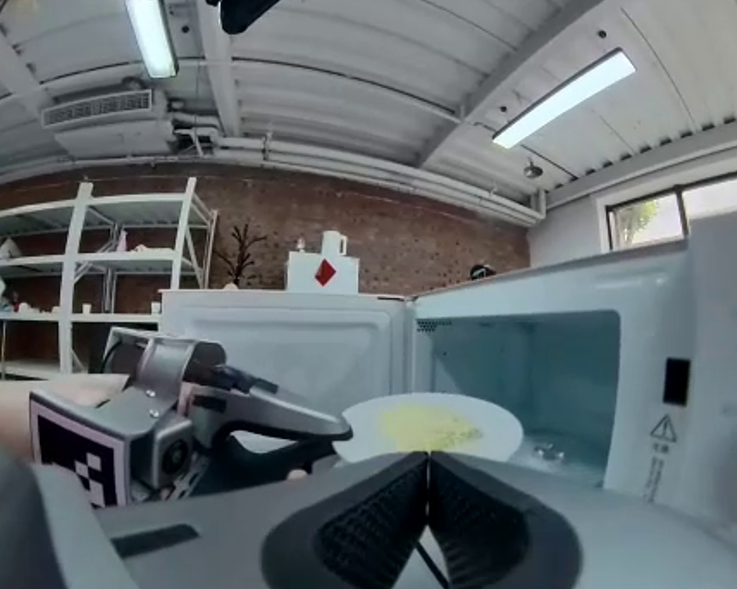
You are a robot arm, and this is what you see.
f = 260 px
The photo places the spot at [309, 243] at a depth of 2.49 m.
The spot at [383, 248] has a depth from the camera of 2.67 m.
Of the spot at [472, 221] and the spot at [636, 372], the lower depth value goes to the spot at [636, 372].
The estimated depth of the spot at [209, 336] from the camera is 0.31 m.
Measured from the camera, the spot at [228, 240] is 2.31 m away.
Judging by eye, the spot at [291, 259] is 1.85 m from the camera.
